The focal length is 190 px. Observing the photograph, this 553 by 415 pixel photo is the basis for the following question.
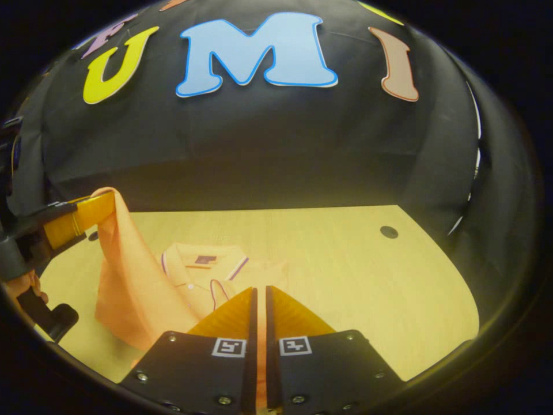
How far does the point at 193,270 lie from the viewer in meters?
0.301

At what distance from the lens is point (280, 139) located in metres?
0.389

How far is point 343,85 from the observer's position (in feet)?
1.002

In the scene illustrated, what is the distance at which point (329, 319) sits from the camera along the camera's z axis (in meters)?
0.229

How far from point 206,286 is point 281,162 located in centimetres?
34.0

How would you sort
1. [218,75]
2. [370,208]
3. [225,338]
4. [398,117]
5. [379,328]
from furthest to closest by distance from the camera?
[370,208] > [398,117] > [218,75] > [379,328] > [225,338]

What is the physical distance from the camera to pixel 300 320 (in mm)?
88

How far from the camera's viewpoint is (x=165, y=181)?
42.4cm

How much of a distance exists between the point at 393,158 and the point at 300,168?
0.905 ft

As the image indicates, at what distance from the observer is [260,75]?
29.5 centimetres

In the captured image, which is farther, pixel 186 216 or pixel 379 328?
pixel 186 216

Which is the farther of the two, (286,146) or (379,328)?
(286,146)

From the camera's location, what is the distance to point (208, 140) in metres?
0.376

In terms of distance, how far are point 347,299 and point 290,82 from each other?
0.487 meters

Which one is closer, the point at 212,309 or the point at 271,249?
the point at 212,309

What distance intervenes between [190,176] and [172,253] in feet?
0.734

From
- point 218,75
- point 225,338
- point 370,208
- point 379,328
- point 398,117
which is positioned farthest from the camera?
point 370,208

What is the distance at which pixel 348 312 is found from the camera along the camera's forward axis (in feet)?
0.774

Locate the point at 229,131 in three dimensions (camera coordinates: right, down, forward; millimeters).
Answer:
(-101, -195, 369)

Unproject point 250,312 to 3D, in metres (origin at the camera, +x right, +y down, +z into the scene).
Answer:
(-0.015, 0.075, 0.098)

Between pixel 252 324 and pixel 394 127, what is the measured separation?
0.534 m

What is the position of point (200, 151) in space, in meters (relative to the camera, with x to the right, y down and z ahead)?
(-0.178, -0.151, 0.390)

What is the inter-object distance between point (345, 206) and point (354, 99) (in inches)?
13.35
